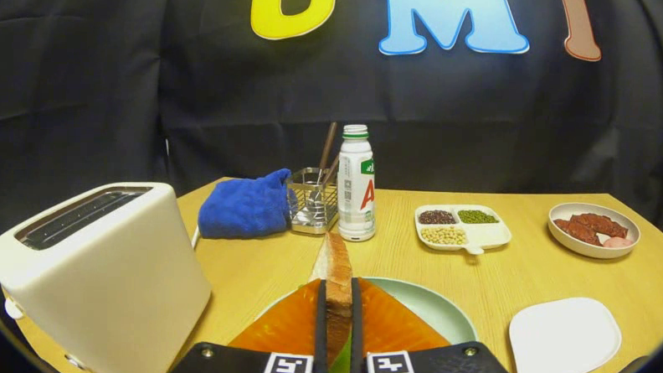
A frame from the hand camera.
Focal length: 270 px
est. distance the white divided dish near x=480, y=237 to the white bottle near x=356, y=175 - 231 mm.
